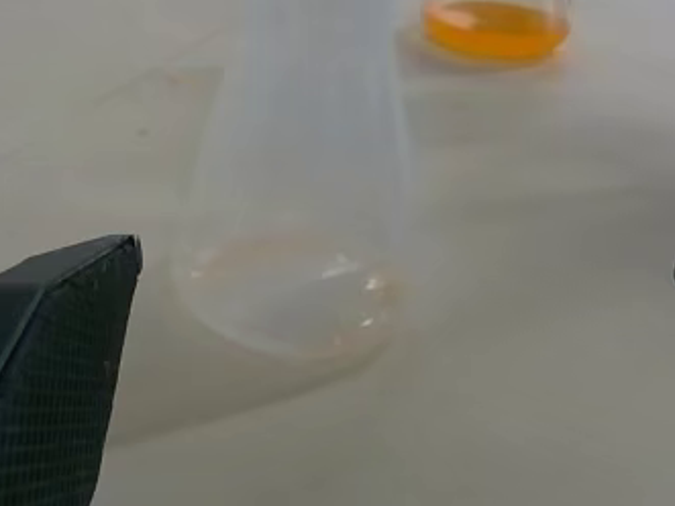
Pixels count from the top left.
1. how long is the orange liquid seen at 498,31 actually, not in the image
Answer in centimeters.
My estimate is 8.8 cm.
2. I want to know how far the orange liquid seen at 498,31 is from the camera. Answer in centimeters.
It's about 48.1 cm away.
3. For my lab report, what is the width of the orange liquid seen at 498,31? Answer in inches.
Just about 1.5 in.
